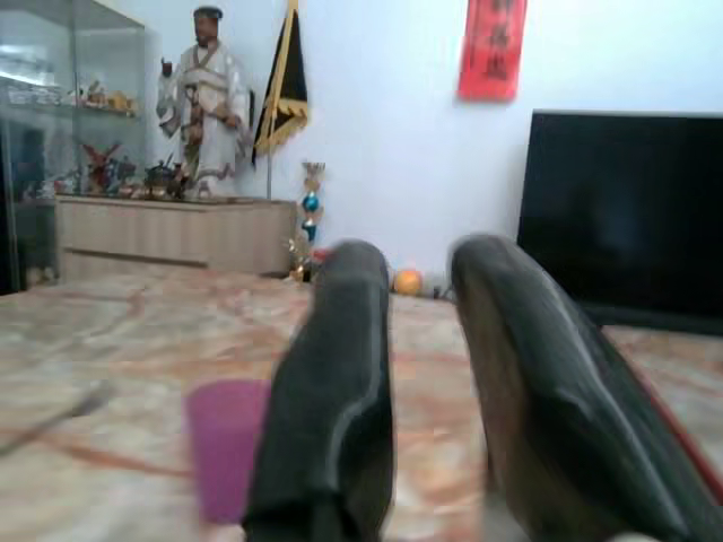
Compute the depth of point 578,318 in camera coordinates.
68 mm

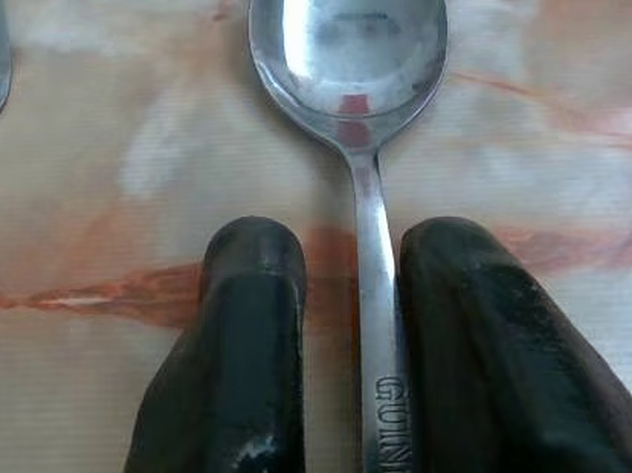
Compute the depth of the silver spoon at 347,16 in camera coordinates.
131 mm

